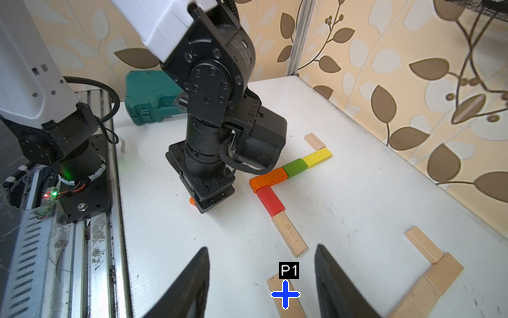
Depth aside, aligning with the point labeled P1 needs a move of 4.0 cm right and 20.7 cm down.
